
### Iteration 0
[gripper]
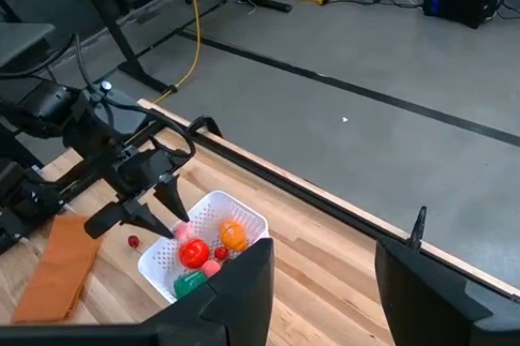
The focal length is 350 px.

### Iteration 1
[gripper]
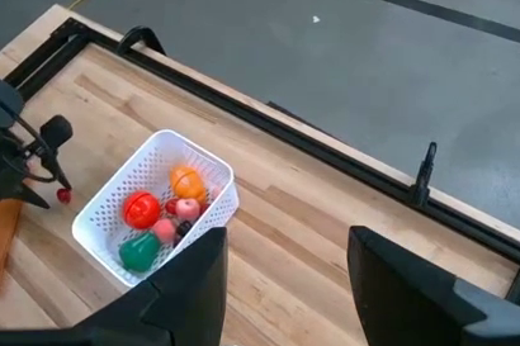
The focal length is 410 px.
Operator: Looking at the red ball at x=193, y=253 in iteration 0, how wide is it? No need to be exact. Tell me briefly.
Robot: Around 2 in, I'd say.
